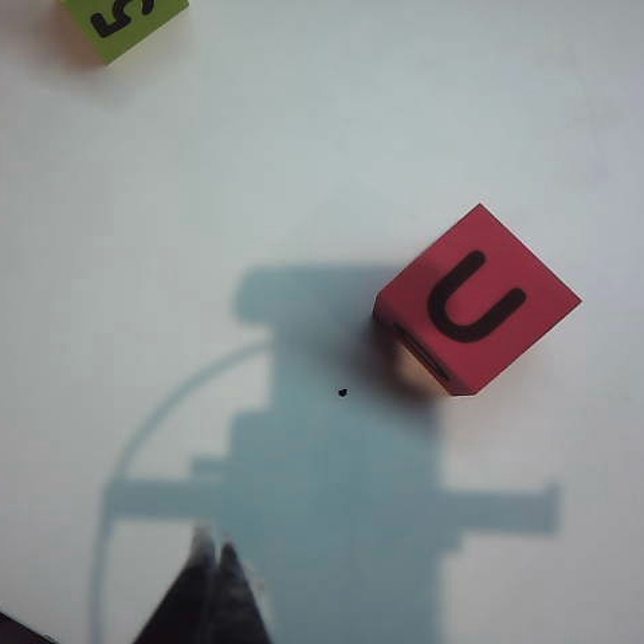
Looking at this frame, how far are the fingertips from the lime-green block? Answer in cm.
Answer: 26.9 cm
